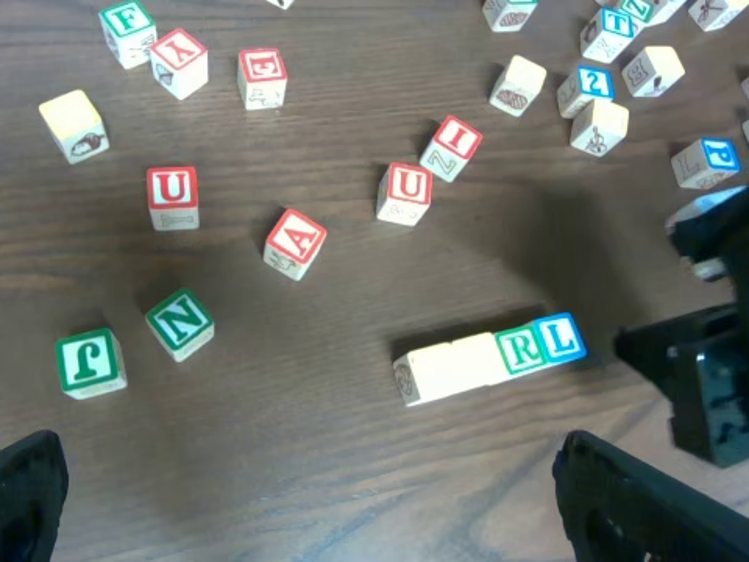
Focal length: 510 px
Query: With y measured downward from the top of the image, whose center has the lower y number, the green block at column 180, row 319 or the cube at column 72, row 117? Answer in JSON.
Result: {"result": "the cube"}
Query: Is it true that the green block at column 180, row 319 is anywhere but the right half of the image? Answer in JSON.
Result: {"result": "yes"}
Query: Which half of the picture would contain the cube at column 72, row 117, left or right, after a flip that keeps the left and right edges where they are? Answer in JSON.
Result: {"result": "left"}
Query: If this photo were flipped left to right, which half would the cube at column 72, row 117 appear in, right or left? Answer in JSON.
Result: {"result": "right"}
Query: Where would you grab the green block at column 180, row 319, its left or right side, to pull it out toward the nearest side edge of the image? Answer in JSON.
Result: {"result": "left"}
